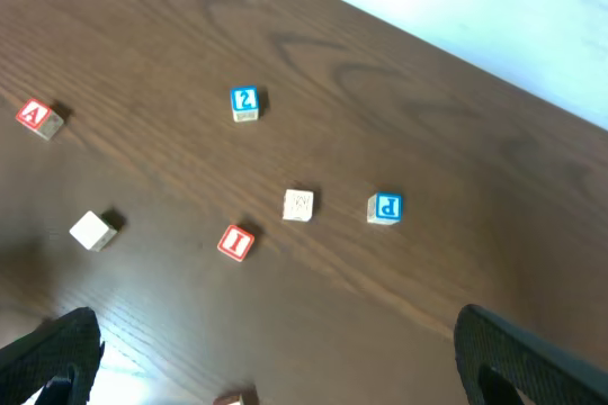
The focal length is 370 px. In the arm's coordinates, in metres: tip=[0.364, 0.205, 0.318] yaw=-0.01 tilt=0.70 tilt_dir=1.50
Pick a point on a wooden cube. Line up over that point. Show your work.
Wooden cube: at (38, 117)
Spot straight below the gripper: (255, 308)
Gap right in the image ≈ -0.250 m
Gap up in the image ≈ 0.205 m
Image right, in the arm's axes = (cos(yaw), sin(yaw)) = (cos(-0.01), sin(-0.01)) = (1.000, -0.010)
Image up, in the arm's axes = (-sin(yaw), cos(yaw)) = (0.010, 1.000)
Move = gap right × image right + gap up × image up = -0.250 × (1.000, -0.010) + 0.205 × (0.010, 1.000) = (-0.248, 0.207) m
Goal = tip + move = (0.364, 0.205) + (-0.248, 0.207) = (0.116, 0.412) m
Length of the move = √((-0.248)² + 0.207²) = 0.323 m
Already lined up (within 0.02 m)? 0.323 ≥ 0.02, so no
